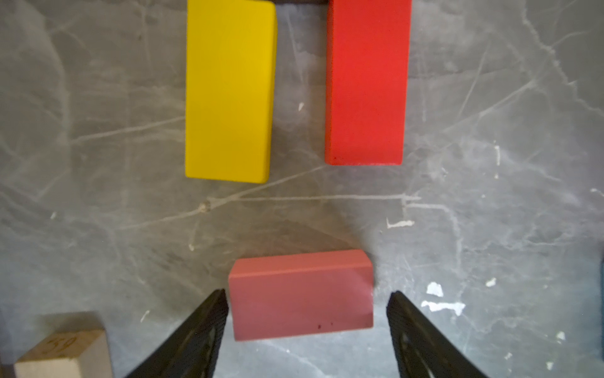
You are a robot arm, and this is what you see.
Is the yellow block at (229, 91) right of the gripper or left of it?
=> Left.
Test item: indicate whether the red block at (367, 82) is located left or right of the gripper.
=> Right.
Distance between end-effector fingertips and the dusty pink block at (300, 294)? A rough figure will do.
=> 10 mm.
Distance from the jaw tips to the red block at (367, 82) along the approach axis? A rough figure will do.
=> 24 mm.
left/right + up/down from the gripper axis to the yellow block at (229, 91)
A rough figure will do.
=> Left: 27 mm, then up: 81 mm.
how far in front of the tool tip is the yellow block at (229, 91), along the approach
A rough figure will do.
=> 19 mm.
